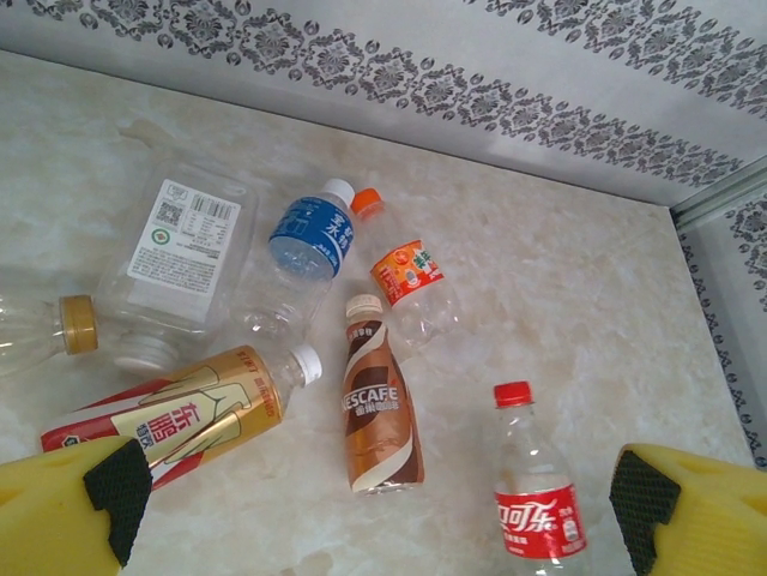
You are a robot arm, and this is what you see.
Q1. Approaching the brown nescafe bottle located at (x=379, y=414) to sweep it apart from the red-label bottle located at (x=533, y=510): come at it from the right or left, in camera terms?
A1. Right

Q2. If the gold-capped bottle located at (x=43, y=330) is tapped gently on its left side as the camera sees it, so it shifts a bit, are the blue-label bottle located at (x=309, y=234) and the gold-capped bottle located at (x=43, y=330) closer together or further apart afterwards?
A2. Closer together

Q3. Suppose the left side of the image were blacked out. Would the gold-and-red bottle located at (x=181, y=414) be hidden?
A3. Yes

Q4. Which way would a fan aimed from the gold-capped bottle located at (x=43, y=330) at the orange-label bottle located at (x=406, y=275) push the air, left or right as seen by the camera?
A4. Right

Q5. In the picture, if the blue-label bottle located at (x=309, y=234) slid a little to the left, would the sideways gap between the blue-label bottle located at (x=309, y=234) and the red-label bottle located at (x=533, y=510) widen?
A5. Yes

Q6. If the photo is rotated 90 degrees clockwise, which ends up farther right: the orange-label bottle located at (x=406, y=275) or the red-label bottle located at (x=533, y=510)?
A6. The orange-label bottle

